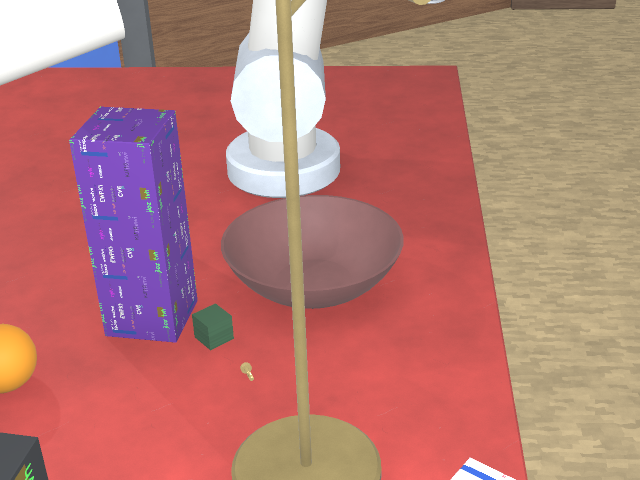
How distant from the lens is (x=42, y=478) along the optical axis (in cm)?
65.0

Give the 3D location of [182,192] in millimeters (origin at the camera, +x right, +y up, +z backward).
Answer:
(-126, 43, -870)

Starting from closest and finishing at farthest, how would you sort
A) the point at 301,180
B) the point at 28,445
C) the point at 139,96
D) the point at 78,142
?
the point at 28,445
the point at 78,142
the point at 301,180
the point at 139,96

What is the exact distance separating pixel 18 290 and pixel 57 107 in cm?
47.0

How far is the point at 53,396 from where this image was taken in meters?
0.825

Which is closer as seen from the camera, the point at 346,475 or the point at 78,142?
the point at 346,475

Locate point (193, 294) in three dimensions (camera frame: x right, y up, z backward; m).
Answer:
(-0.123, -0.053, -0.926)

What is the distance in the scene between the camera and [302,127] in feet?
3.537

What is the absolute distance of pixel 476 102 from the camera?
9.758 feet

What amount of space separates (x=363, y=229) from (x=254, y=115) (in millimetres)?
192

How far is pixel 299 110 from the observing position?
1.067 metres

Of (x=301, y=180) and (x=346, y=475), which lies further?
(x=301, y=180)

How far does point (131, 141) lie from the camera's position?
0.781 metres

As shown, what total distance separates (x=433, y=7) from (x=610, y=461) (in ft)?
7.564

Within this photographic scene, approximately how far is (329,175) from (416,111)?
0.246 meters

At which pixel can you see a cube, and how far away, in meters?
(212, 326), 0.863 meters

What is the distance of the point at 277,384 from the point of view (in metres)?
0.830

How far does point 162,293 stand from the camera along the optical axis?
856 millimetres
